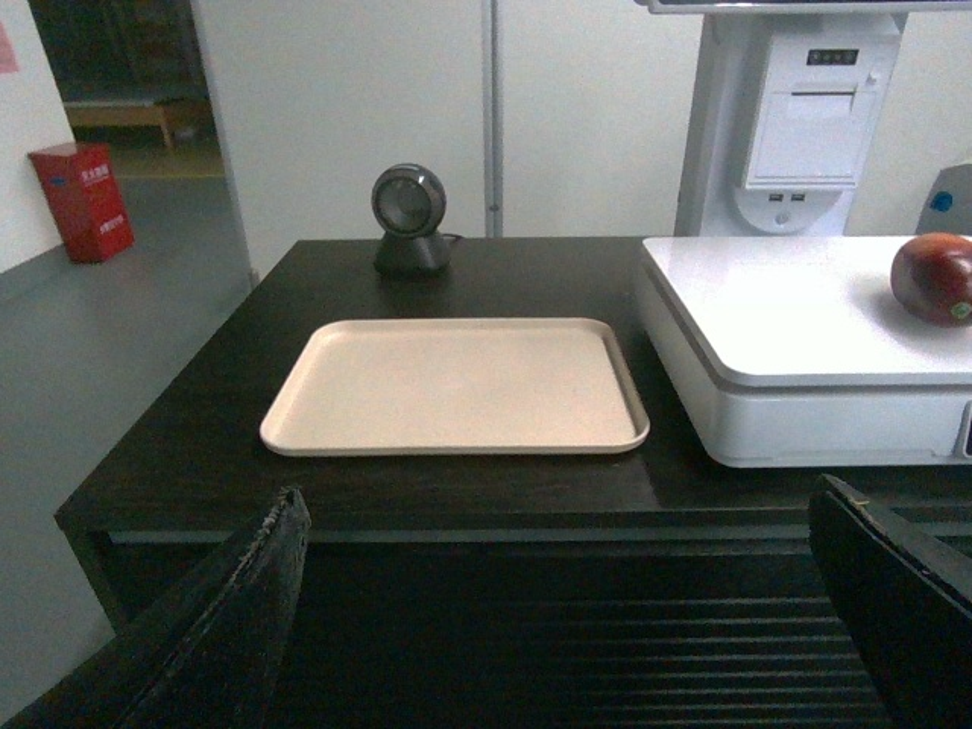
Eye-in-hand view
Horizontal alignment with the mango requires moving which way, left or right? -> right
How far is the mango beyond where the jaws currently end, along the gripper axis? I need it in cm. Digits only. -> 31.4
